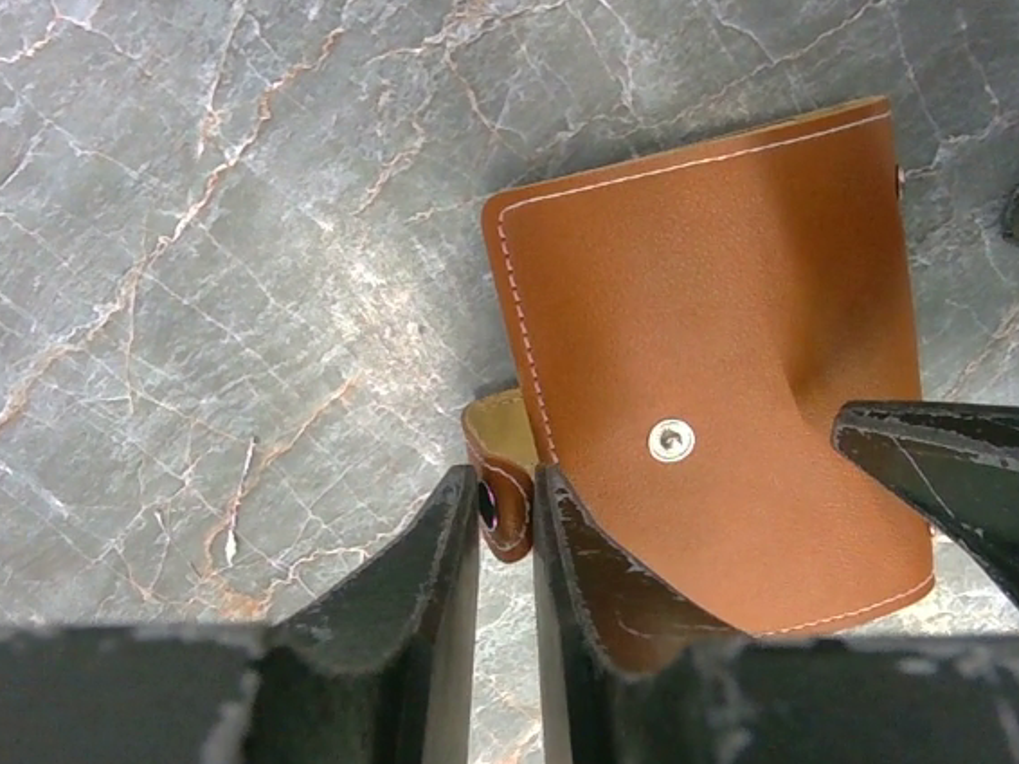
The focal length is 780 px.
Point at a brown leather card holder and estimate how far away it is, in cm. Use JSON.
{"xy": [701, 272], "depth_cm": 14.0}
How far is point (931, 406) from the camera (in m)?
0.119
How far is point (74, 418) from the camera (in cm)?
17.8
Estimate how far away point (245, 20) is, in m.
0.149
